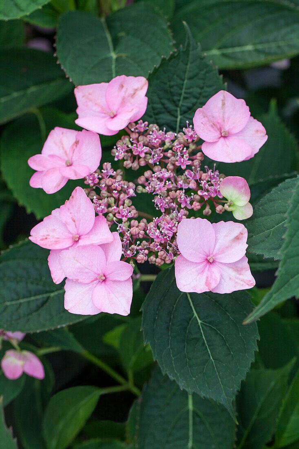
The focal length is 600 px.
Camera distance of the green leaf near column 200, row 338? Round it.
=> 31 cm
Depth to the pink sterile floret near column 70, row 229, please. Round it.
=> 30 cm
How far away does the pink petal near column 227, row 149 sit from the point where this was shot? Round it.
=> 30 cm
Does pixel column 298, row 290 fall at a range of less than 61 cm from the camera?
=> yes
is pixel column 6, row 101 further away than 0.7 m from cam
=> no
